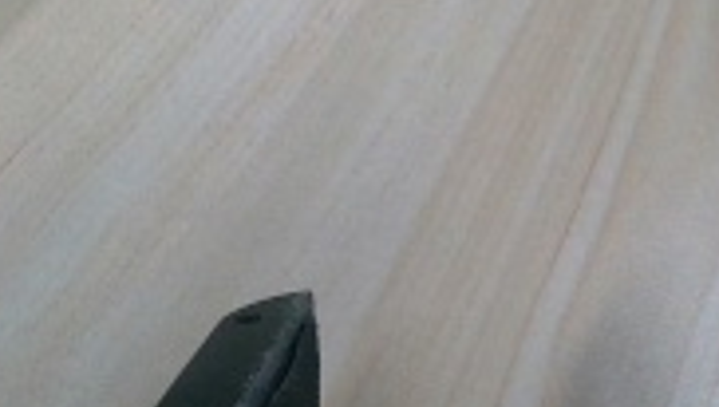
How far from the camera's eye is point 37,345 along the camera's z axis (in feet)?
0.404

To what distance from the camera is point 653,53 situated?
15.2 centimetres

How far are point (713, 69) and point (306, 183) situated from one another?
76 mm

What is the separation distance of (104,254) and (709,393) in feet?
0.304

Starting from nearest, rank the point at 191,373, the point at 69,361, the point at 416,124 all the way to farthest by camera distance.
the point at 191,373 < the point at 69,361 < the point at 416,124

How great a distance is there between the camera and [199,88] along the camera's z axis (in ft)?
0.470

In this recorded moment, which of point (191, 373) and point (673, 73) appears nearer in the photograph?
point (191, 373)

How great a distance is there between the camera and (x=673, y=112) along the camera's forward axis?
0.481 feet

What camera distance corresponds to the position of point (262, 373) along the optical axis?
81 millimetres

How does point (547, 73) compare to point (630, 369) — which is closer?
point (630, 369)

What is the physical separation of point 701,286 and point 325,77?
7.0 cm

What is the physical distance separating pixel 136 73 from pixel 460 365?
2.72 inches

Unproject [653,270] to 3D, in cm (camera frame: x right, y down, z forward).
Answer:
(4.7, 1.1, 13.3)

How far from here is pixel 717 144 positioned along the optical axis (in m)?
0.144

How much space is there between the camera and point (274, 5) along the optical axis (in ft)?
0.496

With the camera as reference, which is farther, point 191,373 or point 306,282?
point 306,282

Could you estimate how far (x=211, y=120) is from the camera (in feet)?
0.462

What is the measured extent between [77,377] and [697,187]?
0.101 m

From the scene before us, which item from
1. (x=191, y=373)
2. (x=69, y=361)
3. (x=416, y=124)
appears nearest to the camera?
(x=191, y=373)

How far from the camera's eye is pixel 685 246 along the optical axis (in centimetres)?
13.5

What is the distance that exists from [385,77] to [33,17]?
2.22 inches

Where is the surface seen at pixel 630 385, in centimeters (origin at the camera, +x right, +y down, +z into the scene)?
(4.1, 2.7, 12.4)

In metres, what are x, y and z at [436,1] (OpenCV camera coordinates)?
(0.014, -0.035, 0.154)
